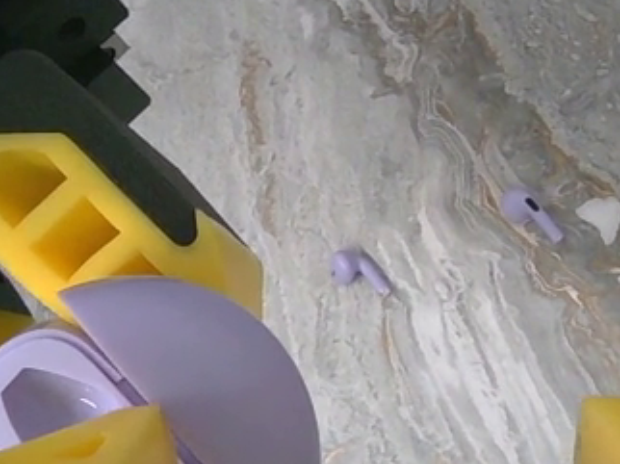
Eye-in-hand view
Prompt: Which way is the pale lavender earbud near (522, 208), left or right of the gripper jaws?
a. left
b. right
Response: b. right

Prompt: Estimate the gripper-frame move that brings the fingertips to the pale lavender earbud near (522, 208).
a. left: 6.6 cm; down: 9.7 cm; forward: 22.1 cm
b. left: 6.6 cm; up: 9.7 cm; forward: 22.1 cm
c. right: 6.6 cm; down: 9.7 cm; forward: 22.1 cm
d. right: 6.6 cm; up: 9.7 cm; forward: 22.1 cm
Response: c. right: 6.6 cm; down: 9.7 cm; forward: 22.1 cm

